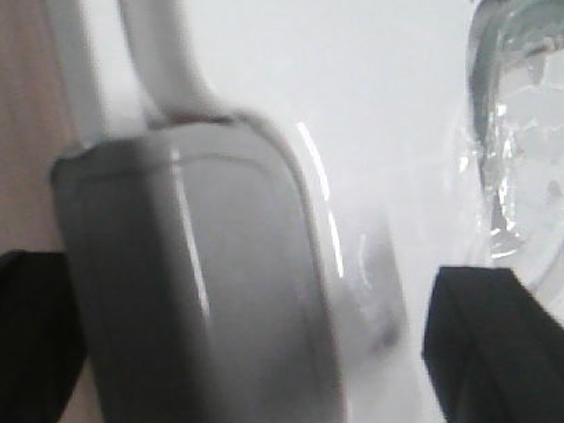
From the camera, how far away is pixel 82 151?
3.37 inches

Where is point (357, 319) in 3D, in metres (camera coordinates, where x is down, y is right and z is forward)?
(0.019, 0.014, 0.125)

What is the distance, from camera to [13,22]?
0.317 feet

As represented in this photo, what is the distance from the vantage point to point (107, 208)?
84mm

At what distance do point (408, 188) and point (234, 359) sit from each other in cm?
6.5

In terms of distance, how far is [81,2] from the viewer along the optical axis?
91mm

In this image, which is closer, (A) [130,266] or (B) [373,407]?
(A) [130,266]

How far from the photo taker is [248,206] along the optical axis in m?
0.097

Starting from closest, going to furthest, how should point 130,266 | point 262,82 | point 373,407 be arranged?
point 130,266 → point 262,82 → point 373,407

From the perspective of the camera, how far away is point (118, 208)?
3.28 inches

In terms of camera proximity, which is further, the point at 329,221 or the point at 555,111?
the point at 555,111

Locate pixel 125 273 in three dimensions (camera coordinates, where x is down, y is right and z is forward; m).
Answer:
(0.008, -0.020, 0.086)

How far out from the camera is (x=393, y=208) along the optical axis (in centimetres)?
13.8

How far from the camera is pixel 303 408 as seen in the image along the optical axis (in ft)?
0.358

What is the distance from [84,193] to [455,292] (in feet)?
0.175

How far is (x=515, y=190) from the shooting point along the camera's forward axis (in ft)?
0.636

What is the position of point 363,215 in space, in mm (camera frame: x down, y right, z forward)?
(1, 15, 128)

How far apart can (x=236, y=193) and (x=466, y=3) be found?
0.101 meters

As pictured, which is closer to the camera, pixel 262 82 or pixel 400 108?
pixel 262 82

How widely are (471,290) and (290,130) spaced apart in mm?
38

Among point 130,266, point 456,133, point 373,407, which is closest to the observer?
point 130,266

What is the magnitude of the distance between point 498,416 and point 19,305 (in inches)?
2.48

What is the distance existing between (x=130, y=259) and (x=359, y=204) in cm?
5.4
